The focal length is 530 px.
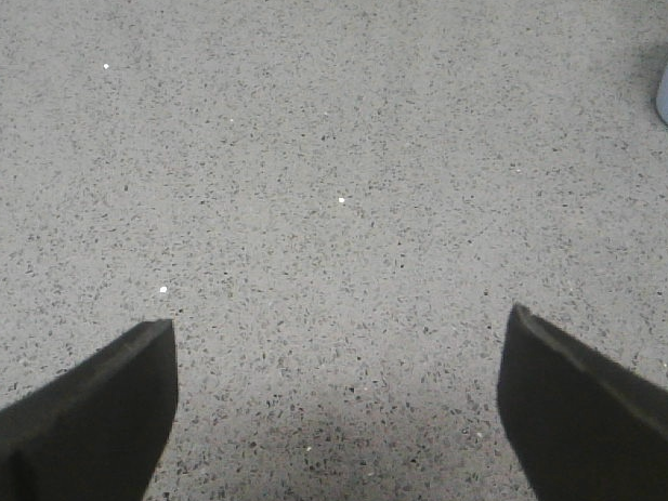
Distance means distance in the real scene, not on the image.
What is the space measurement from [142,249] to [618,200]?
0.285m

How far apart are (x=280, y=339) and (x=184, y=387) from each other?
53 mm

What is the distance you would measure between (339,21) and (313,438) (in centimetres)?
30.5

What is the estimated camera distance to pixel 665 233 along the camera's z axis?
1.025 ft

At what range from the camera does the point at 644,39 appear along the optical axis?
0.395 meters

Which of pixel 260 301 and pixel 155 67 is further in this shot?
pixel 155 67

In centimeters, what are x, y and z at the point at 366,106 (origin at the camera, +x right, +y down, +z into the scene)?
(2.2, -9.9, 36.2)

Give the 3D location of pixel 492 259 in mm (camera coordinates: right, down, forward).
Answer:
(90, 5, 304)

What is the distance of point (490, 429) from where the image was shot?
0.853 feet

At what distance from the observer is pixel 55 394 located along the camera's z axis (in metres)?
0.077

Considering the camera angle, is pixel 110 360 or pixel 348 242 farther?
pixel 348 242

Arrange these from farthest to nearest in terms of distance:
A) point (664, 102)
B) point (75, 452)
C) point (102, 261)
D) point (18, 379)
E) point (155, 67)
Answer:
point (155, 67), point (664, 102), point (102, 261), point (18, 379), point (75, 452)

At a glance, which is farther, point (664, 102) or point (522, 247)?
point (664, 102)

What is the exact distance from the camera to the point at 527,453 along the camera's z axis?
0.325 ft

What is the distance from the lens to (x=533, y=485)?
9.8 centimetres

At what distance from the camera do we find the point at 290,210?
32.0 centimetres

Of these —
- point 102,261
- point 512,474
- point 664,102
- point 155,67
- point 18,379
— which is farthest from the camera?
point 155,67

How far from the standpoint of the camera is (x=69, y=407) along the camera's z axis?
0.074 meters

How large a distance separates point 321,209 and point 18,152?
0.651 feet

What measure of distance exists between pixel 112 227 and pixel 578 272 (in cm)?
27.0

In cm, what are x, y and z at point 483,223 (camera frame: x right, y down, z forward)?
(8.9, -1.6, 31.6)

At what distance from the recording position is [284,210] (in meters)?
0.321

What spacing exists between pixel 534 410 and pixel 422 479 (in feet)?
0.560
